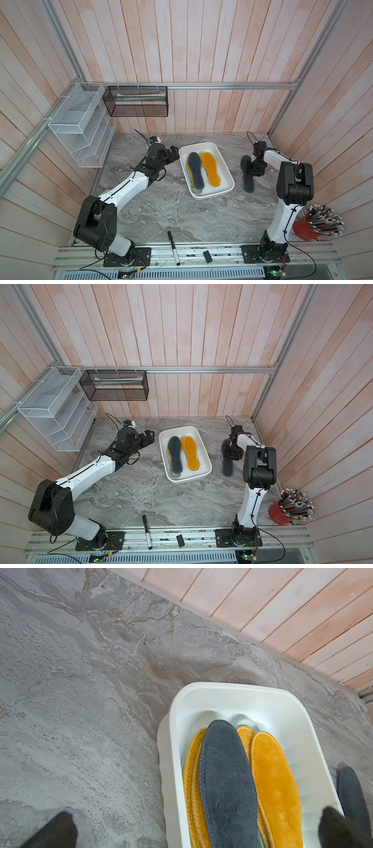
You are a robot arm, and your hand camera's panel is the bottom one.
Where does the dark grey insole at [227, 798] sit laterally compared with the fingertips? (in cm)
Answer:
Right: 3.2cm
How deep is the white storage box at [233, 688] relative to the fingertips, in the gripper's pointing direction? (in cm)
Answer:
21.0cm
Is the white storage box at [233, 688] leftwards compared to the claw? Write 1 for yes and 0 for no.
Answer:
0
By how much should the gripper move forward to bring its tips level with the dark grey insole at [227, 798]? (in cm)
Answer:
12.3cm
